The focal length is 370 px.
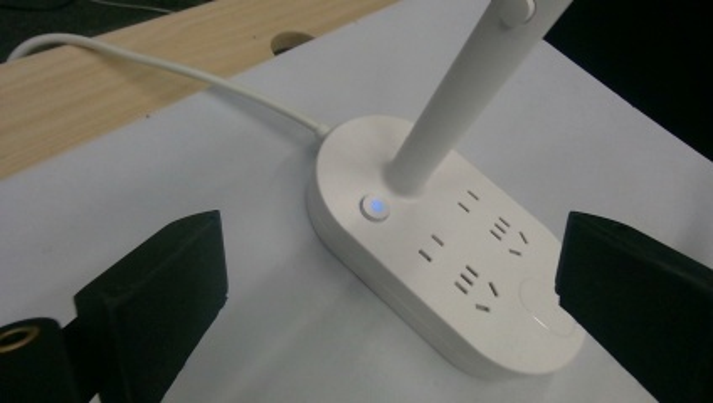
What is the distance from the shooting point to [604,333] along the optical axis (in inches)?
3.05

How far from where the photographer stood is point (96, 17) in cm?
116.5

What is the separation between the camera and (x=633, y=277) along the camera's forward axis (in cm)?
7.1

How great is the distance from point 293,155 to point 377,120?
0.191ft

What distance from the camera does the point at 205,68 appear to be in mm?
280

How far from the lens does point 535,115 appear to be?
33.4 cm

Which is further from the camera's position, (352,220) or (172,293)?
(352,220)

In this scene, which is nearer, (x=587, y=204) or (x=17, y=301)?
(x=17, y=301)

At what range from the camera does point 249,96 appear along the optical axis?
235mm

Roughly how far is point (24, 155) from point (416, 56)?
0.955ft

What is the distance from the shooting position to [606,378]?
219mm

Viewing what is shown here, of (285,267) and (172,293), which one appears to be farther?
(285,267)

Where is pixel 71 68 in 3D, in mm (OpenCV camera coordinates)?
(-194, -91, 247)

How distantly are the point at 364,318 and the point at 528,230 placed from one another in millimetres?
112

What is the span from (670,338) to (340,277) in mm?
153

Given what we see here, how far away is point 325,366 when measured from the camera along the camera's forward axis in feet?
0.583

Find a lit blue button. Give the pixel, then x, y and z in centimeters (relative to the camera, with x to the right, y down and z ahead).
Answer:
(375, 205), at (1.0, 0.2, 19.4)

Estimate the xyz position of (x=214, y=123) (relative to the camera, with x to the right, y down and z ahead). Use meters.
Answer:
(-0.090, -0.050, 0.230)
